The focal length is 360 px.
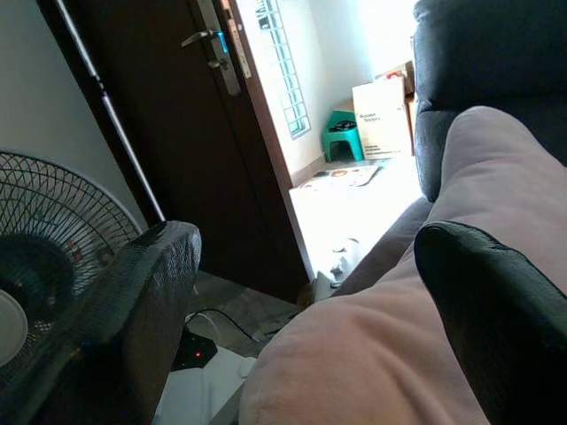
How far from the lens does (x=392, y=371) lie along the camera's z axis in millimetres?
140

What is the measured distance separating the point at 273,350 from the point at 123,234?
0.371 m

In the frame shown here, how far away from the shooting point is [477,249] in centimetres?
7.9

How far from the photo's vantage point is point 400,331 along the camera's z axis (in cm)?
15.6

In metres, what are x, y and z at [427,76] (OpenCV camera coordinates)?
(0.301, -0.290, 0.768)

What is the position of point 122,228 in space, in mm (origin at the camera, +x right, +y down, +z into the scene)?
(-213, 24, 454)

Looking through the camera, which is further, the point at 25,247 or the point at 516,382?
the point at 25,247

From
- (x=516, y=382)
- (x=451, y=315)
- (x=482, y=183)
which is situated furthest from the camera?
(x=482, y=183)

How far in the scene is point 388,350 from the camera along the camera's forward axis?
148 mm

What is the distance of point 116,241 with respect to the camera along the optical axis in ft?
1.506

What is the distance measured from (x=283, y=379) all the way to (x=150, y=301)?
8.5 cm

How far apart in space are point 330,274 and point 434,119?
0.607m

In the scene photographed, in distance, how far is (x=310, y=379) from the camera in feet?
0.434

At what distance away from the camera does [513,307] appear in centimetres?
6.5

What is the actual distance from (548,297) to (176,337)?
77mm

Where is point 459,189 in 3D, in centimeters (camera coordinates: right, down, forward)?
(14.2, -1.8, 29.5)

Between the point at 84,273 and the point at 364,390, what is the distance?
18.16 inches

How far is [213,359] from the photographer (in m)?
0.829

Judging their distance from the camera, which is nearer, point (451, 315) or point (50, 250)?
point (451, 315)

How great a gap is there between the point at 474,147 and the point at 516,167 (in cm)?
4.6

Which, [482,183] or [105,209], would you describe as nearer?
[482,183]

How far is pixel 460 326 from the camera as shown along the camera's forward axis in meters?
0.083

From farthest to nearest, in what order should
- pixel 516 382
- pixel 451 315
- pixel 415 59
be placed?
1. pixel 415 59
2. pixel 451 315
3. pixel 516 382
